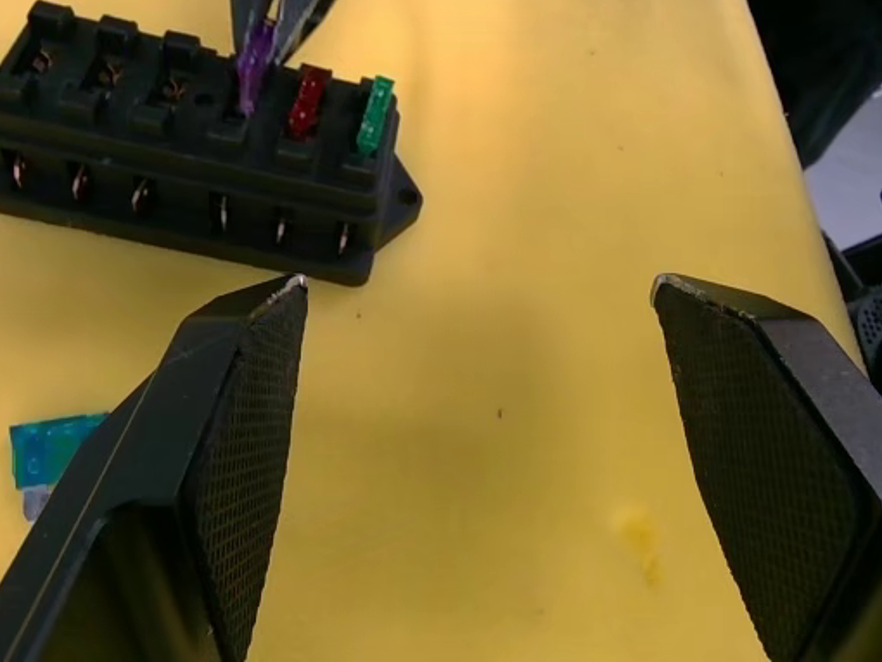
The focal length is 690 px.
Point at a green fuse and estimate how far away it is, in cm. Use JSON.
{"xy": [376, 114], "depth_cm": 16.0}
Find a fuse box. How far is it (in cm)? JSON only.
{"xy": [196, 142], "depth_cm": 15.3}
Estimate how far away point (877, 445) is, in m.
0.06
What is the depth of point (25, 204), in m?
0.17
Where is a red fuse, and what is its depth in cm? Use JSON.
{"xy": [310, 101], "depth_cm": 15.7}
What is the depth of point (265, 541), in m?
0.08
